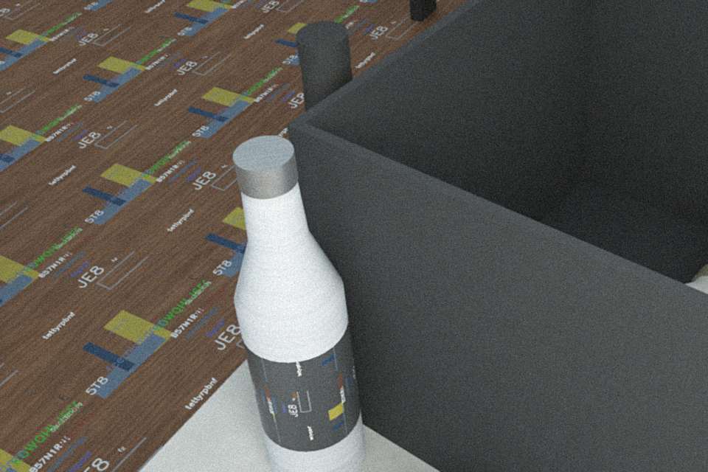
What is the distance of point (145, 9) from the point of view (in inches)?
110.85

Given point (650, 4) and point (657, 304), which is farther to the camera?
point (650, 4)

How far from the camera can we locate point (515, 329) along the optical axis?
523 mm

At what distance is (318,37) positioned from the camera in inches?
23.87

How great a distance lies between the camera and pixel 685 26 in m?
0.714

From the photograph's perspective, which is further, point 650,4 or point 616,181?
point 616,181

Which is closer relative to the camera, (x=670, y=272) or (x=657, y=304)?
(x=657, y=304)

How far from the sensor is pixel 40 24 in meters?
2.808

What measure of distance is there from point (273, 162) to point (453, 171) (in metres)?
0.205

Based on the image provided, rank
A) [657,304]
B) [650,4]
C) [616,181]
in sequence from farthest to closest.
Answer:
[616,181], [650,4], [657,304]

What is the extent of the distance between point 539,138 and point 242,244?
1.312 metres

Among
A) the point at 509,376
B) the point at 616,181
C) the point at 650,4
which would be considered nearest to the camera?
the point at 509,376

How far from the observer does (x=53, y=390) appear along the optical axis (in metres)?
1.783

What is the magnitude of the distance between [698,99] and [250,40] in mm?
1996

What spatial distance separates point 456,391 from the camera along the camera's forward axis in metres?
0.590

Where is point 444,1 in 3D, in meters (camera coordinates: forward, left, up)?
(2.697, -0.227, 0.590)

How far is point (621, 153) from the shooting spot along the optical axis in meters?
0.811

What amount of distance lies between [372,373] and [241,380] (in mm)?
121

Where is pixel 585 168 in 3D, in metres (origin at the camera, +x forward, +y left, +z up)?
(0.845, -0.182, 0.053)

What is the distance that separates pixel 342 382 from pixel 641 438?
0.173 meters

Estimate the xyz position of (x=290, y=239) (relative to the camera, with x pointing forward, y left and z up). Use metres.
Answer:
(0.541, 0.032, -0.002)

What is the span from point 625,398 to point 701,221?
1.109 ft

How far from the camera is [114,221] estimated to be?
2.123 metres
